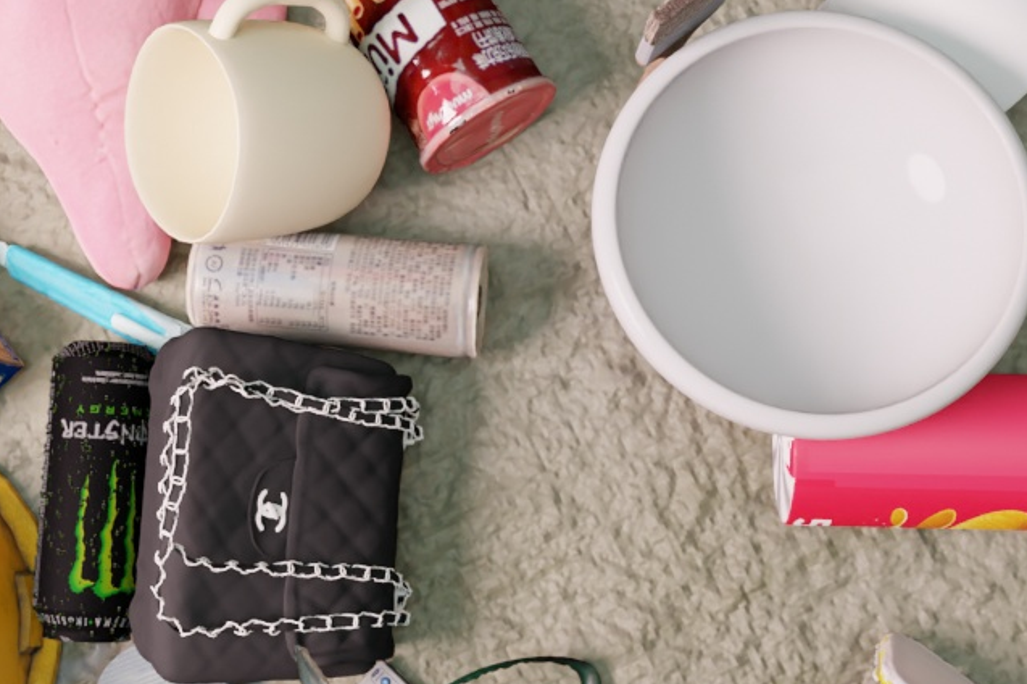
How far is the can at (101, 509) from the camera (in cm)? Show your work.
Edges: (103, 342), (80, 643)
True size ≈ 14.2 cm
Size in pixels = sqrt((103 - 80)^2 + (643 - 342)^2) = 302 px
Focal length ≈ 1480 px
Depth = focal length * true size / size in pixels = 1480 * 14.2 / 302 = 69.6 cm
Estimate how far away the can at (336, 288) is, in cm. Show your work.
Edges: (186, 276), (484, 303)
True size ≈ 14.0 cm
Size in pixels = sqrt((484 - 186)^2 + (303 - 276)^2) = 299 px
Depth = focal length * true size / size in pixels = 1480 * 14.0 / 299 = 69.3 cm
